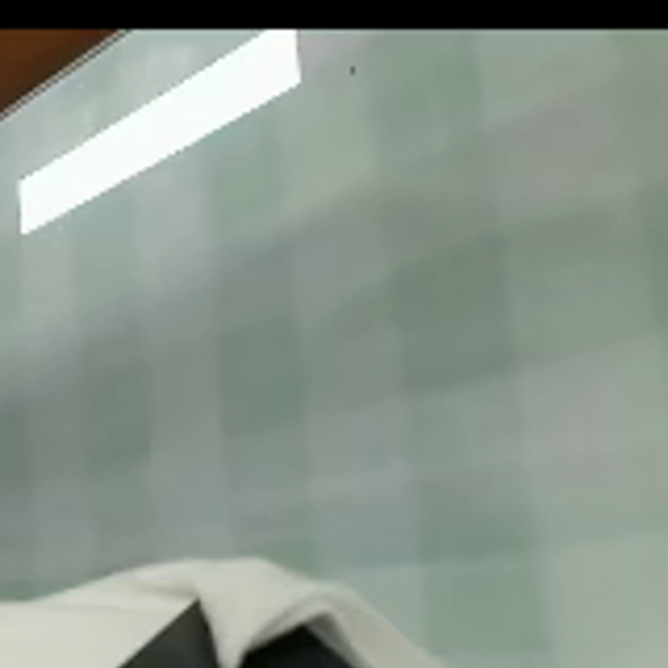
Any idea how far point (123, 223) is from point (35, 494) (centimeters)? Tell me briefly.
Taking depth into account, point (123, 223) and point (35, 494) are 12.9 cm apart.
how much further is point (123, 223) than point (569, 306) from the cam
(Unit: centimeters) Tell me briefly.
Point (123, 223) sits deeper in the scene than point (569, 306), by 11.5 cm.
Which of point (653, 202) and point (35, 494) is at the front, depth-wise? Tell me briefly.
Between point (653, 202) and point (35, 494), the one that comes first in depth is point (653, 202).
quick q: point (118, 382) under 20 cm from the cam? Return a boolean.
false
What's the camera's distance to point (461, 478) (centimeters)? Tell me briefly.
Measured from the camera, point (461, 478) is 29.9 cm away.
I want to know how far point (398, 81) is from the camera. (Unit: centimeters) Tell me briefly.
Point (398, 81) lies at roughly 33.1 cm from the camera.
